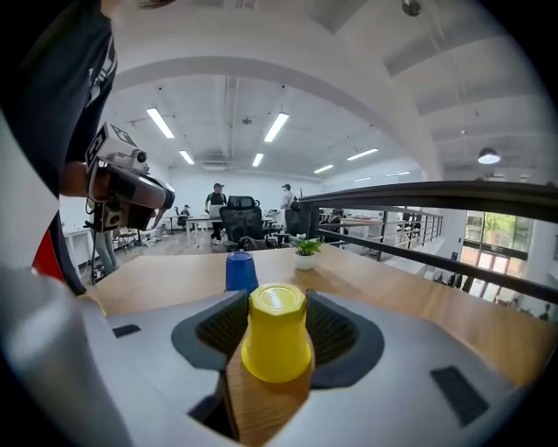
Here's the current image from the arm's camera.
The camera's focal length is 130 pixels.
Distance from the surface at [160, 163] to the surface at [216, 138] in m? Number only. 2.74
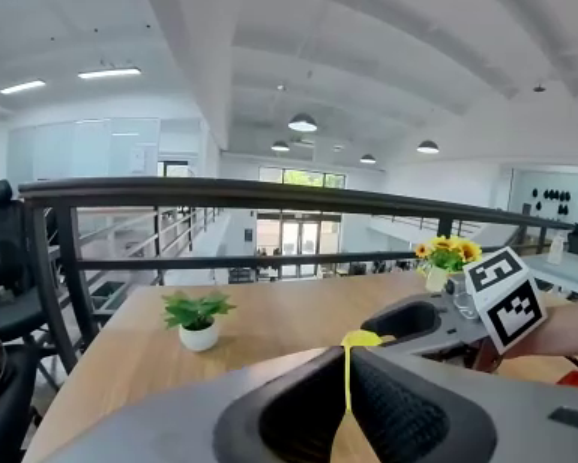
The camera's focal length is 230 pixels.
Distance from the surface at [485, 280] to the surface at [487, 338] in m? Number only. 0.06
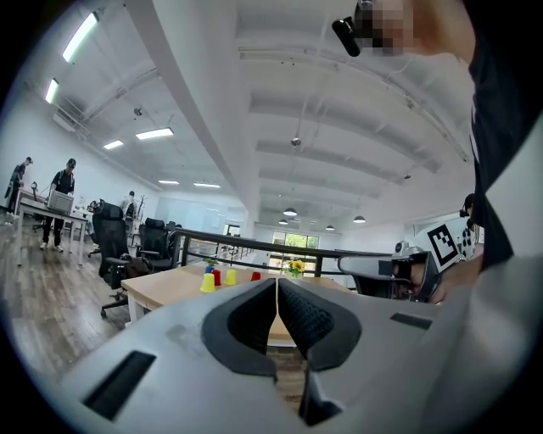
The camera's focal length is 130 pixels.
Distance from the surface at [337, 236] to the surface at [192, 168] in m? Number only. 7.87
